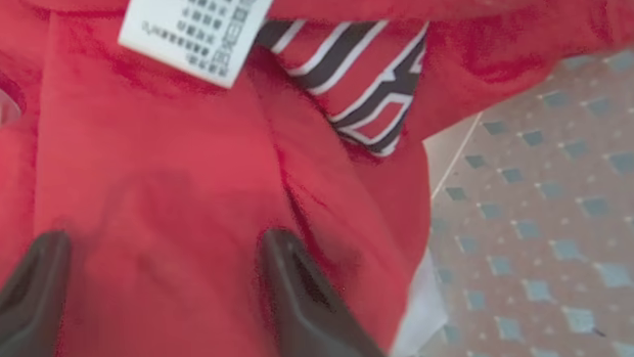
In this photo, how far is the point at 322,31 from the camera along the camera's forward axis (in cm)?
12.1

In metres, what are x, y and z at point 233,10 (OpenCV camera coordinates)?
(-0.017, -0.035, 0.104)

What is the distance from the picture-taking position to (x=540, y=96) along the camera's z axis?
6.13 inches

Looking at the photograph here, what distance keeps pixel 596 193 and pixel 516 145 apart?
31 mm

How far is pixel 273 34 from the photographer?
11.9 centimetres

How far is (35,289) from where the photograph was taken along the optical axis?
77 mm

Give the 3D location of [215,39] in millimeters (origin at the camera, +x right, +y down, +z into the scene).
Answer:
(-21, -30, 106)

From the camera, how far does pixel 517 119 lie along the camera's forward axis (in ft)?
0.526

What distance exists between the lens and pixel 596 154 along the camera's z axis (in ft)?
0.440

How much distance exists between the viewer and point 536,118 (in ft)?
0.506

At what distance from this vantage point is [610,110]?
13.4 centimetres

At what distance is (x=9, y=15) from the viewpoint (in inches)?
4.67

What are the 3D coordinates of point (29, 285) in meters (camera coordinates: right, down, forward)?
(-0.049, 0.019, 0.078)
